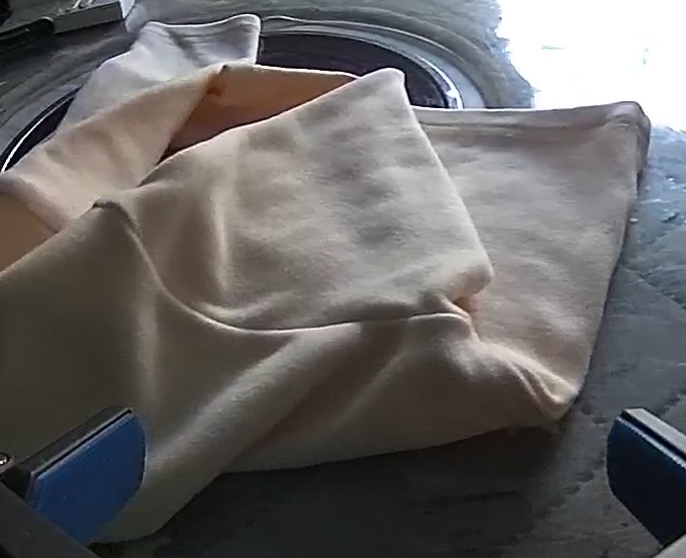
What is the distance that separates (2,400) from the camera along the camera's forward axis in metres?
0.170

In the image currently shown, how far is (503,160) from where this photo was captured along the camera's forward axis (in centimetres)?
30.7

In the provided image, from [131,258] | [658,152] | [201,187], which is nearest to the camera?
[131,258]

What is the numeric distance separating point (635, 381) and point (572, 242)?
0.062m

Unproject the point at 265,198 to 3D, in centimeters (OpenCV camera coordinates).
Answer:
(-2.5, -2.6, 24.0)

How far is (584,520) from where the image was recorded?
0.601 feet

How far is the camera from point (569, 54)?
0.388m

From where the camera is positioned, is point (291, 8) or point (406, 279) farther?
point (291, 8)

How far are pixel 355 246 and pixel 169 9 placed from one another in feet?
1.171

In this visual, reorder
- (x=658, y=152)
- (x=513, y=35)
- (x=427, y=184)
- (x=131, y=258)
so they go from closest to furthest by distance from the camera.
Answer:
(x=131, y=258) < (x=427, y=184) < (x=658, y=152) < (x=513, y=35)

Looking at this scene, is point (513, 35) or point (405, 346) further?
point (513, 35)

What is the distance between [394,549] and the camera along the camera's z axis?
0.606ft

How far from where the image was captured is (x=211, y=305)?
212 mm

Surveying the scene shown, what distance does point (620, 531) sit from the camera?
17.9 centimetres

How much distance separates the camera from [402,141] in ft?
0.935

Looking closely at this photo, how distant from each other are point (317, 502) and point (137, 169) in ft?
0.461

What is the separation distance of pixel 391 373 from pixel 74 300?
0.281ft

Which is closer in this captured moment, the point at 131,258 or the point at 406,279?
the point at 131,258

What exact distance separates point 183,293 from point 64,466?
10.4 centimetres

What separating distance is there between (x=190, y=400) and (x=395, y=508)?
0.203 feet

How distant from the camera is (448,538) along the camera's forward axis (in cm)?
18.5

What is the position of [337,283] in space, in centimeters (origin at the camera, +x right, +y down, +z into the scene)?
(-0.2, 0.1, 22.5)

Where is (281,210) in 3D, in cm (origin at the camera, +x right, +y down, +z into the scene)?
(-2.0, -2.2, 24.1)
